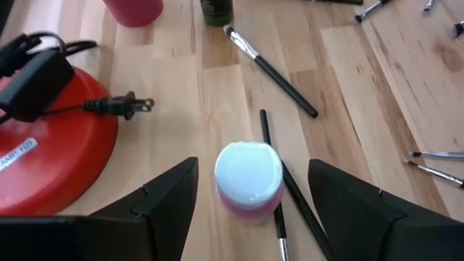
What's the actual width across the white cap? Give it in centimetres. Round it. Approx. 3 cm.
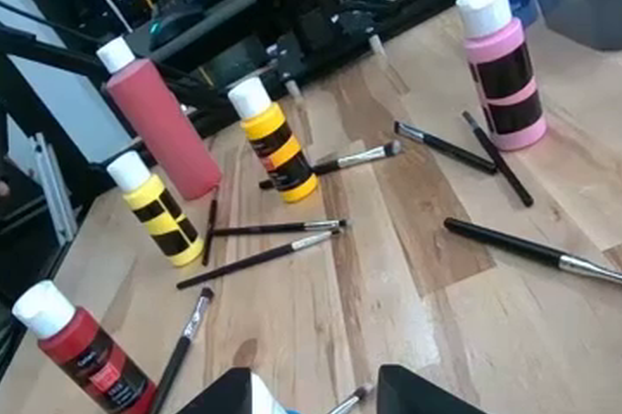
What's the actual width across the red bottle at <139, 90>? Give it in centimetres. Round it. Approx. 5 cm.
